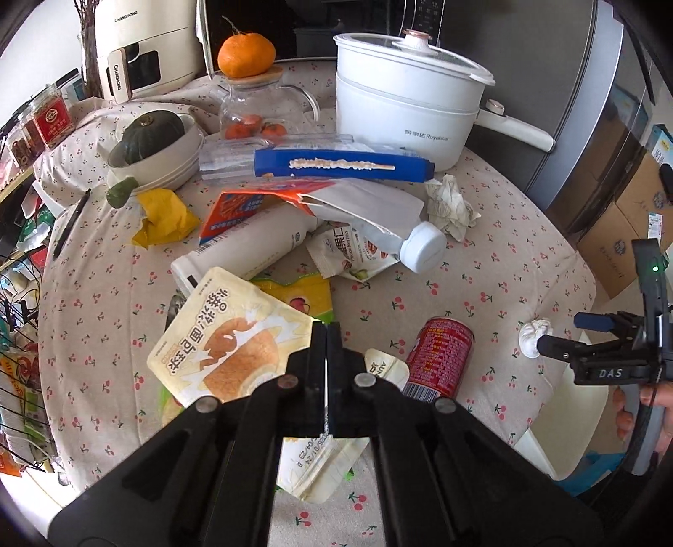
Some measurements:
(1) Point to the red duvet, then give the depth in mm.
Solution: No red duvet visible
(2) what depth is the white bottle at 421,246 at
Use mm. Leave out the unit.
Solution: 180
(3) Does the blue box at 341,166 appear deeper in the image than the spot at pixel 366,479?
Solution: Yes
(4) Does the white electric pot at 404,114 appear deeper in the image than the spot at pixel 507,207?
Solution: No
